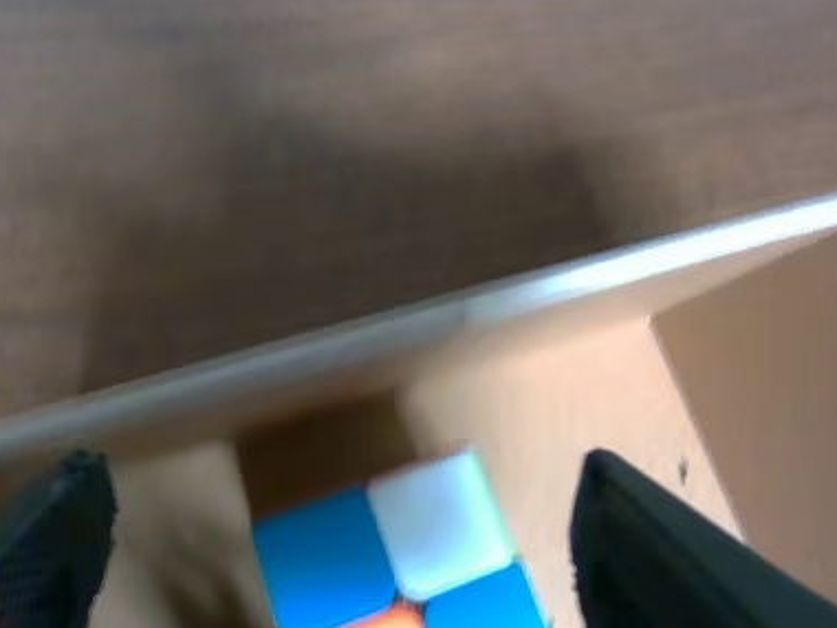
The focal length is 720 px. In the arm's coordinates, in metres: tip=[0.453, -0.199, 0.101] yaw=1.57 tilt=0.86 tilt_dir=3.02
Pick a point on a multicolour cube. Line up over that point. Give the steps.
Multicolour cube: pixel (390, 558)
Spot straight below the gripper: (285, 507)
Error right in the picture ≈ 0.021 m
Error up in the picture ≈ -0.010 m
Picture right, in the arm's axes = (cos(yaw), sin(yaw)) = (cos(1.57), sin(1.57)) = (0.001, 1.000)
Picture up, in the arm's axes = (-sin(yaw), cos(yaw)) = (-1.000, 0.001)
Move = error right × picture right + error up × picture up = 0.021 × (0.001, 1.000) + (-0.010) × (-1.000, 0.001) = (0.010, 0.021) m
Target = tip + move = (0.453, -0.199) + (0.010, 0.021) = (0.463, -0.178) m
Length of the move = √(0.010² + 0.021²) = 0.023 m
Already lined up (within 0.02 m)? 0.023 ≥ 0.02, so no
